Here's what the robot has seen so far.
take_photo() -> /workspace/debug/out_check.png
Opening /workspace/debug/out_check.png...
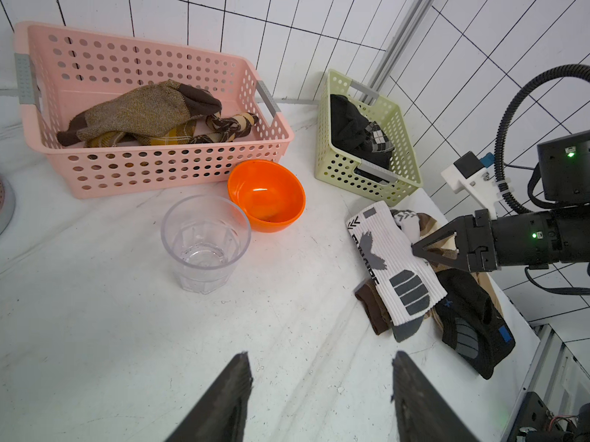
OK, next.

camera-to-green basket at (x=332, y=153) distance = 434 millimeters.
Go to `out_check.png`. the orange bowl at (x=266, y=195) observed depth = 398 millimeters.
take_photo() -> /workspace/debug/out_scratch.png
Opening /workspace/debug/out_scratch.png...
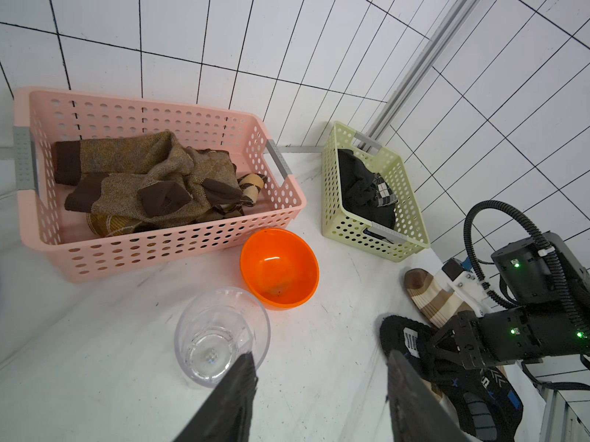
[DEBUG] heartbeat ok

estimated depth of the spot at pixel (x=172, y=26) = 340 millimeters.
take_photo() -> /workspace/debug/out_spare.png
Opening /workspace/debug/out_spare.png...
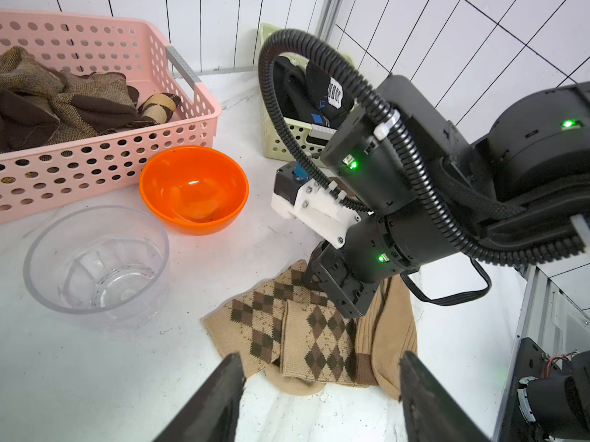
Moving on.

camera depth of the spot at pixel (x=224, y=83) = 488 millimeters.
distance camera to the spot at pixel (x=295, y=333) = 281 millimeters.
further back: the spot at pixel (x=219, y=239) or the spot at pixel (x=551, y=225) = The spot at pixel (x=219, y=239).
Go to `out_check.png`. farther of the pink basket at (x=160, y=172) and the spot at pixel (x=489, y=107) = The spot at pixel (x=489, y=107).
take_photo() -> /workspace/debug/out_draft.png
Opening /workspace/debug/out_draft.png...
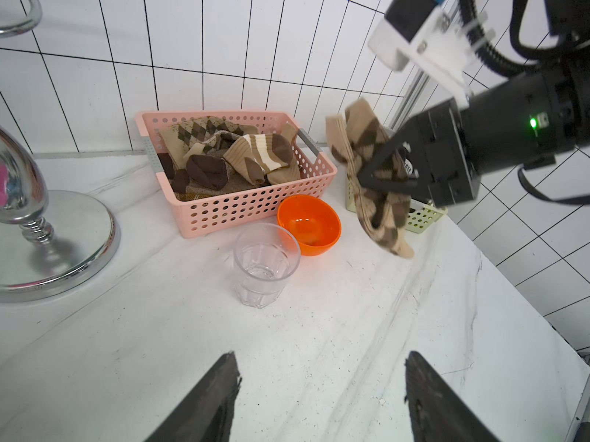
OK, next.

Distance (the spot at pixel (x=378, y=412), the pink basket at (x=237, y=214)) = 328 millimeters.
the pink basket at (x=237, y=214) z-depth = 414 millimeters.
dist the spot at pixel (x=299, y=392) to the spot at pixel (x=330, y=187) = 389 millimeters.
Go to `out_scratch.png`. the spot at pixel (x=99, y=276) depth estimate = 289 millimeters.
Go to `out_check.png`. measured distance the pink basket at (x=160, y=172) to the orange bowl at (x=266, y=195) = 146 millimeters.
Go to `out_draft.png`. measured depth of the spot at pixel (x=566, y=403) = 388 millimeters.
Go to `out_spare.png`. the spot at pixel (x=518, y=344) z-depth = 381 millimeters.
